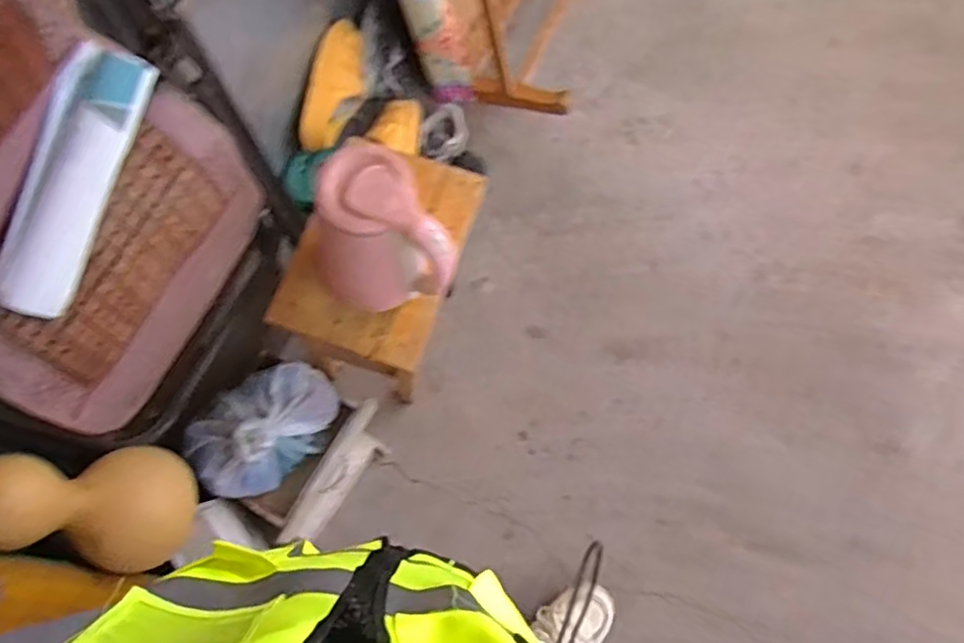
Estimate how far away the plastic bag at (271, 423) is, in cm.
113.4
